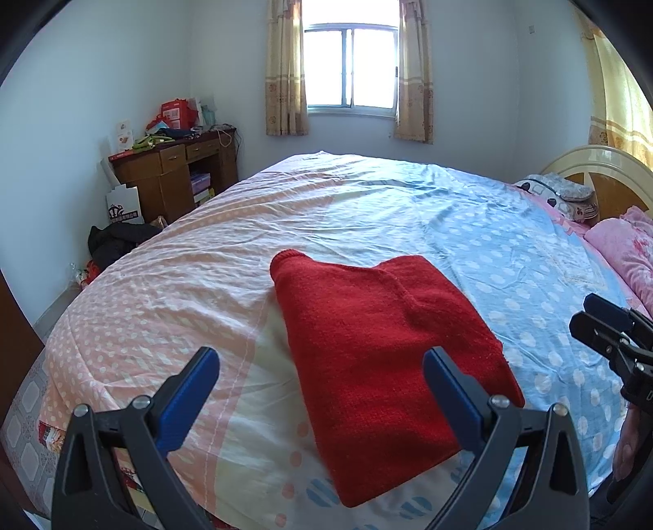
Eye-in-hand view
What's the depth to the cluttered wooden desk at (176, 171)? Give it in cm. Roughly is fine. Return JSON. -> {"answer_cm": 142}
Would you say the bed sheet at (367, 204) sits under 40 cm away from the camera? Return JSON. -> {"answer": false}
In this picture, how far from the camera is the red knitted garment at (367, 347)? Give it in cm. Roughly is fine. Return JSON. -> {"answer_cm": 20}
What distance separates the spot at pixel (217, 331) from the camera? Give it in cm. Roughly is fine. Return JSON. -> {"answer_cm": 26}
